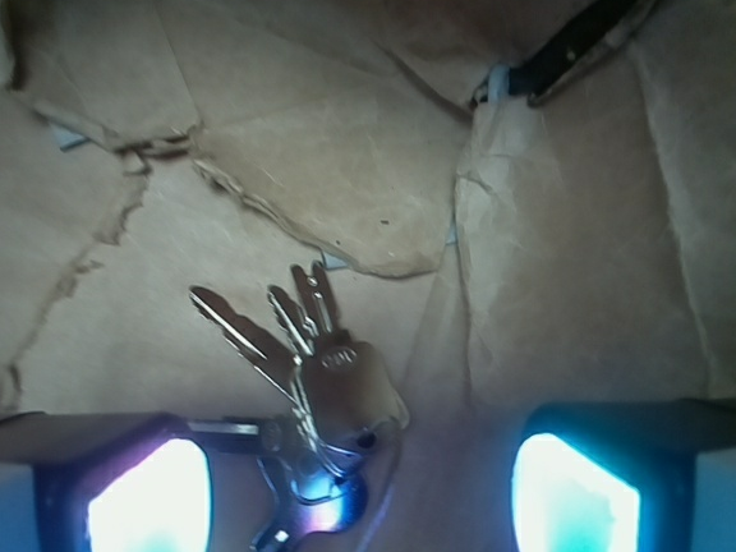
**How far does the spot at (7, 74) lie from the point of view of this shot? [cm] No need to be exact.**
Approximately 10 centimetres.

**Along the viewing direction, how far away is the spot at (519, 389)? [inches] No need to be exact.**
Approximately 4 inches.

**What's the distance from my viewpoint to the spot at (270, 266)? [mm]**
Approximately 114 millimetres.

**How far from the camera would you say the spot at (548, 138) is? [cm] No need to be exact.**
Approximately 11 centimetres.

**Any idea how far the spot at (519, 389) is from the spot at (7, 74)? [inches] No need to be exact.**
Approximately 6 inches.

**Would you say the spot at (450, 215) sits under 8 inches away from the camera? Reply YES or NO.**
YES.

